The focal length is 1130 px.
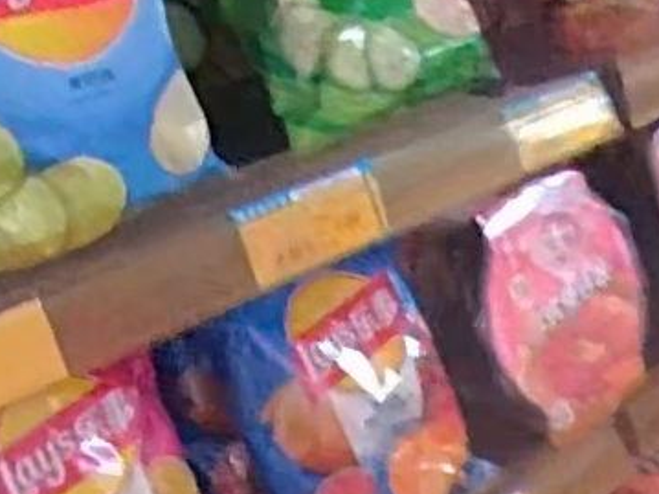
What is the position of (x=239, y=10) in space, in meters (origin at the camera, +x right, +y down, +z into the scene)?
(-0.048, -0.129, 0.646)

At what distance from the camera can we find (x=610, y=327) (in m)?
0.791

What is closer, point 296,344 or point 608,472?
point 296,344

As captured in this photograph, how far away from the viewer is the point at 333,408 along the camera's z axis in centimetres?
64.6

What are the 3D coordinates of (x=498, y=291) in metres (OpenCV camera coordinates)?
(0.110, 0.029, 0.733)

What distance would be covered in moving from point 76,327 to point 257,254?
0.088 meters

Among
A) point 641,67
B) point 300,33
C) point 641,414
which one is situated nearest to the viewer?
point 300,33

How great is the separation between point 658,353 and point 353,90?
389mm

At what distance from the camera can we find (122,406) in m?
0.603

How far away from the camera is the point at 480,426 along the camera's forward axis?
797 millimetres

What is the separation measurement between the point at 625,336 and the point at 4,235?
474mm

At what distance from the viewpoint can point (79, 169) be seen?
486mm

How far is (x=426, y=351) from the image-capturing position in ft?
2.233

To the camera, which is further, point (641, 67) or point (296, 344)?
point (641, 67)

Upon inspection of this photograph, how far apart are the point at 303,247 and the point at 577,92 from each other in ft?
0.723

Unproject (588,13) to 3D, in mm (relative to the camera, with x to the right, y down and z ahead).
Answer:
(168, -151, 737)

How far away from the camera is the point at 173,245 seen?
1.772 ft

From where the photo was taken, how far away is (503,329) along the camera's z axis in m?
0.733

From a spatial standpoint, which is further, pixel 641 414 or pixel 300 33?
pixel 641 414

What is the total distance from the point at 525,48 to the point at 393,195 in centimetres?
26.4

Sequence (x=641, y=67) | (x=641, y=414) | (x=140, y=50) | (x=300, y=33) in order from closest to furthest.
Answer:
1. (x=140, y=50)
2. (x=300, y=33)
3. (x=641, y=67)
4. (x=641, y=414)

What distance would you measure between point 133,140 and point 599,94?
1.016 ft

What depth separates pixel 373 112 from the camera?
622 millimetres
